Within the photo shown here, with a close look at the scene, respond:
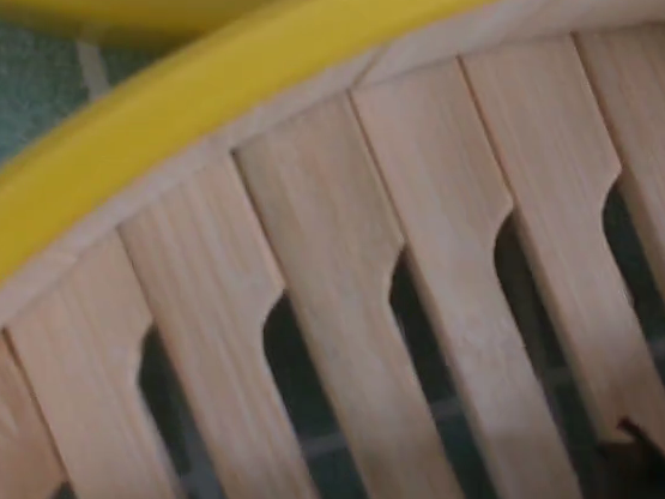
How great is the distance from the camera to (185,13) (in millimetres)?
125

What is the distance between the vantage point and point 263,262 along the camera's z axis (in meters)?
0.12

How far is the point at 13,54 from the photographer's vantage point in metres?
0.14

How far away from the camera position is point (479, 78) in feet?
0.41

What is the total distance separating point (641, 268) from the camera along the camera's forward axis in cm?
13.1

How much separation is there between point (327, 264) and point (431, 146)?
0.060 ft

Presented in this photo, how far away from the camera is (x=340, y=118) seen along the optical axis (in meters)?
0.12

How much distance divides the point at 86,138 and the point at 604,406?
0.07m

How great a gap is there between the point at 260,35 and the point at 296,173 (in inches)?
1.54

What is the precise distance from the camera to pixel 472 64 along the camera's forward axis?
0.412ft

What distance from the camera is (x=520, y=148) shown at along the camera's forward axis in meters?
0.13

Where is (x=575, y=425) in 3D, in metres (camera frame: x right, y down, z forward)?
(0.029, 0.021, 0.129)

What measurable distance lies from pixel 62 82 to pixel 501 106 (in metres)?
0.06

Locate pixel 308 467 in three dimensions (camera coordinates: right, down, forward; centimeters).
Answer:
(-0.3, 2.5, 12.3)

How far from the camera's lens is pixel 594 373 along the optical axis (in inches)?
4.98

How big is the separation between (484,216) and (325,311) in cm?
2.2

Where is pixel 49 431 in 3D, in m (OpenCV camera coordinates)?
(-0.030, 0.019, 0.119)

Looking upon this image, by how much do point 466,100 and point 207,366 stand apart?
0.139 ft
